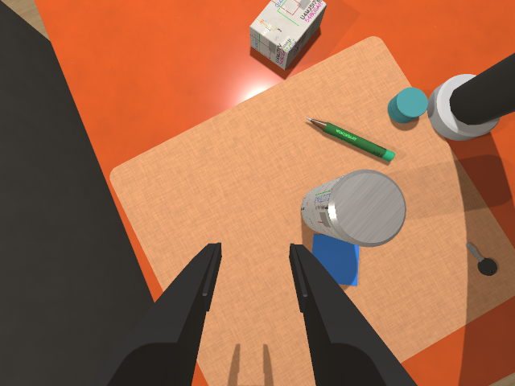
**For the tool to point directly at the cylinder located at (407,105), does it move up or down in the camera picture?**
Up

**You're looking through the wrist camera. How would you move to aim straight at the marker?**
13.4 centimeters right and 0.6 centimeters up

**On which side, left or right, of the fingers is the tile located at (337,258)?**
Right

**10 centimeters forward along the gripper axis — would that still leave it short of the cylinder located at (407,105)? Return a boolean.**
True

